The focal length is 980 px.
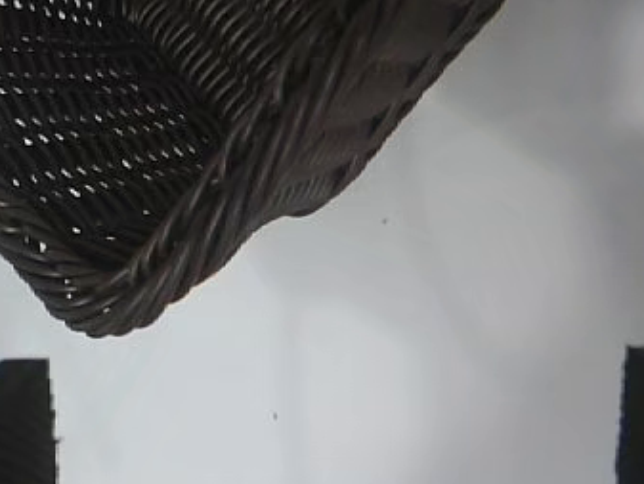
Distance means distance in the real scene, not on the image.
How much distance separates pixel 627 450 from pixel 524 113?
18.4 cm

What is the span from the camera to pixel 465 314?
292mm

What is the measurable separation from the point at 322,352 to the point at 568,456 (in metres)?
0.083

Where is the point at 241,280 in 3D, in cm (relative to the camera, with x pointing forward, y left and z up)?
(33.5, 2.7, -1.3)

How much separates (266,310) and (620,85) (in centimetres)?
13.3

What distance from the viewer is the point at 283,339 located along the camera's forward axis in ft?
1.060

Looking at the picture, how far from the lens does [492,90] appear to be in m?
0.297

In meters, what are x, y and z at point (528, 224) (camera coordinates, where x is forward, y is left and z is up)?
(0.286, -0.060, 0.005)

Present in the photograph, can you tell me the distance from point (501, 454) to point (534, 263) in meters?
0.054

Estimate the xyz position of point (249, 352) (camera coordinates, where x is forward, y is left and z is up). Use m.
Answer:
(0.329, 0.024, -0.037)

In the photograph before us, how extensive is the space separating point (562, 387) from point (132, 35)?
0.650ft

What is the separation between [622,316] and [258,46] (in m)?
0.148

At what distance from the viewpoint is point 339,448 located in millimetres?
308

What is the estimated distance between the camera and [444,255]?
0.298 metres

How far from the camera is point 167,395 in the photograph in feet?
1.130

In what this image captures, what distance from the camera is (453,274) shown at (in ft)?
0.971

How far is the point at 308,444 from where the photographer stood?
313 mm

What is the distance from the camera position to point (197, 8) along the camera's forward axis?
34.7cm
